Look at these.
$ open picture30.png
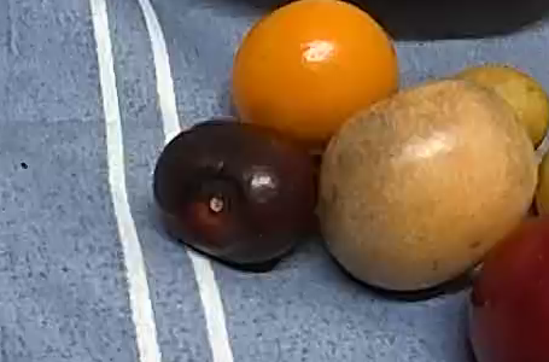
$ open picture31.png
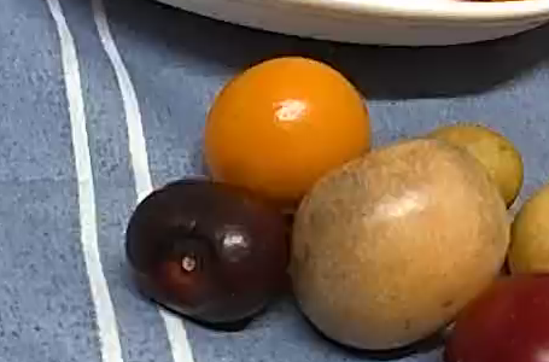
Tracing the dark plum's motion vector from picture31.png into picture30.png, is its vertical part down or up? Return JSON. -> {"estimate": "up"}
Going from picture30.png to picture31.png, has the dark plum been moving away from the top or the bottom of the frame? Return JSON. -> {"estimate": "the top"}
